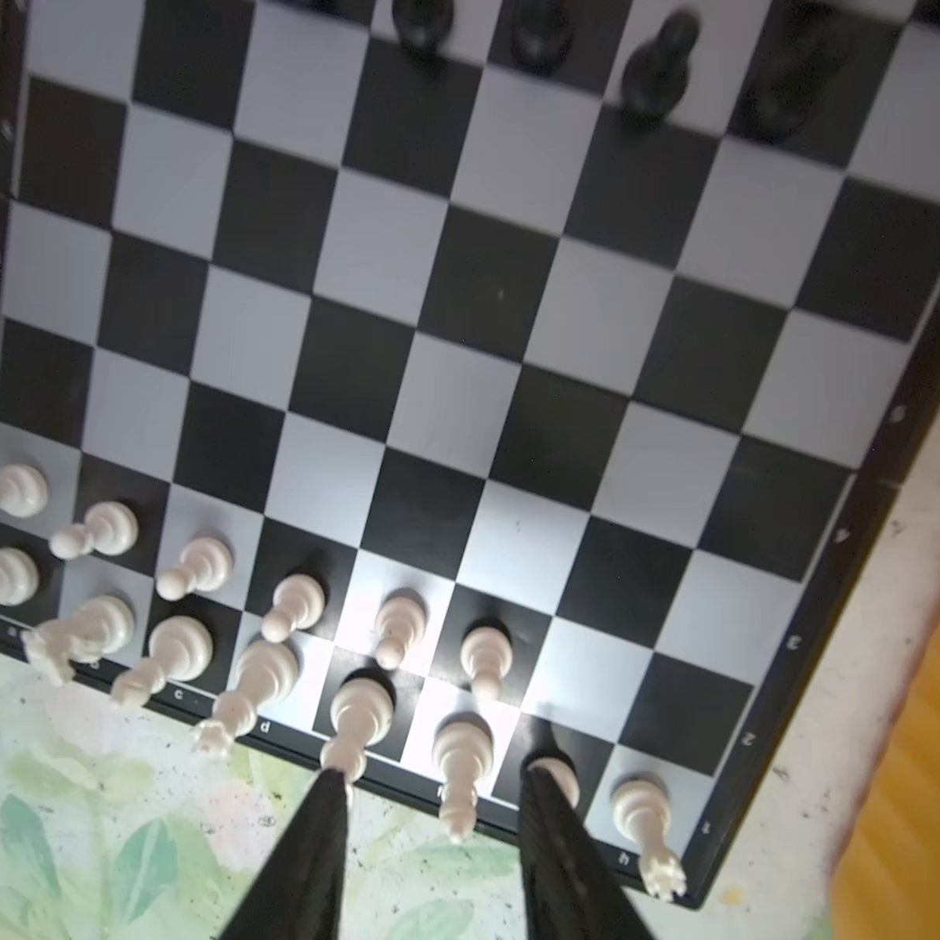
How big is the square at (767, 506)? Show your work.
Real size ≈ 3.1 cm
Endpoints: (720, 488), (824, 528)
Size in the image = sqrt((824 - 720)^2 + (528 - 488)^2) = 111 px
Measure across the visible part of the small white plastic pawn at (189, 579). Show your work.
Real size ≈ 2.3 cm
Endpoints: (169, 600), (225, 545)
Size in the image = sqrt((225 - 169)^2 + (600 - 545)^2) = 78 px
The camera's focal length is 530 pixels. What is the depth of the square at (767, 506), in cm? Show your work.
Distance from the camera = focal length * real size / size in the image = 530 * 3.1 / 111 = 14.8 cm
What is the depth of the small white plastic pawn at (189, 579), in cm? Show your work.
Distance from the camera = focal length * real size / size in the image = 530 * 2.3 / 78 = 15.6 cm
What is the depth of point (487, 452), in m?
0.15
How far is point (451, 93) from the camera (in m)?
0.14
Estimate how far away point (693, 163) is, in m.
0.14
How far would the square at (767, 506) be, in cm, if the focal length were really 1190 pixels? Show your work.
Distance from the camera = focal length * real size / size in the image = 1190 * 3.1 / 111 = 33.2 cm
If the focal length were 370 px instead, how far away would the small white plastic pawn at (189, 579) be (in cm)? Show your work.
Distance from the camera = focal length * real size / size in the image = 370 * 2.3 / 78 = 10.9 cm
